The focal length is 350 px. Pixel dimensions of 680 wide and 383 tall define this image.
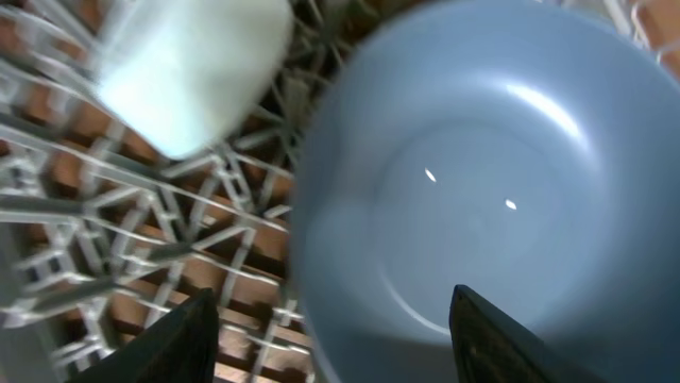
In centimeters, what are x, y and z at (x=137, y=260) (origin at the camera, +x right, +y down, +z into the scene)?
(-13.3, 4.7, 22.8)

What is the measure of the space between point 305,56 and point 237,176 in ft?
0.34

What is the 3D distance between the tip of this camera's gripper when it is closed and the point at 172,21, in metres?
0.14

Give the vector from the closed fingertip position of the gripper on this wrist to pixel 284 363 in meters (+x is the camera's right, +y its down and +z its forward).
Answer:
(-0.038, 0.089, 0.151)

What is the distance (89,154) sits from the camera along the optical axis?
235mm

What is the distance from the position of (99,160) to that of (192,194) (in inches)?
2.55

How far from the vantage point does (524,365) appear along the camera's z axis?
0.06m

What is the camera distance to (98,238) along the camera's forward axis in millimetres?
230

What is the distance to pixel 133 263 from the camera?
0.24 metres

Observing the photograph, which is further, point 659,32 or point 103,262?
point 659,32

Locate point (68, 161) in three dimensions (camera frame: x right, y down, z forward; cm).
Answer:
(-18.8, -2.0, 23.9)

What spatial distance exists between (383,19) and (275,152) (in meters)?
0.14

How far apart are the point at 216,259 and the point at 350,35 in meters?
0.20

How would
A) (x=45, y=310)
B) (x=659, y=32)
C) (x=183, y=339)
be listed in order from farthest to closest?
1. (x=659, y=32)
2. (x=45, y=310)
3. (x=183, y=339)

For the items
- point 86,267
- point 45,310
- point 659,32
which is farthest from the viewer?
point 659,32

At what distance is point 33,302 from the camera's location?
0.510ft

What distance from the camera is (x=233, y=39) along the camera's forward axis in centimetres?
16.1

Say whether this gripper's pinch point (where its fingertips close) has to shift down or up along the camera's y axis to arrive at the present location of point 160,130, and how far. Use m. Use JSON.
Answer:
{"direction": "up", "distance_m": 0.065}

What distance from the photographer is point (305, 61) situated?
264mm

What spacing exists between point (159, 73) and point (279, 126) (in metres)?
0.11

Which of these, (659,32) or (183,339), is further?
(659,32)

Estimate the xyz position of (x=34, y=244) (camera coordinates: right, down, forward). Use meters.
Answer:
(-0.203, 0.036, 0.229)

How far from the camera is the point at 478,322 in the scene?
0.247 ft

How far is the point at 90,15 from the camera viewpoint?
0.25 m

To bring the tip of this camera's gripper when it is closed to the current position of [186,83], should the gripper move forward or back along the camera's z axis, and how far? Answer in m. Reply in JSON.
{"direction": "forward", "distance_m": 0.065}

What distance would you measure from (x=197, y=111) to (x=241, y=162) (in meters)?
0.09

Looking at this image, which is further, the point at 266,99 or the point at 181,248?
the point at 266,99
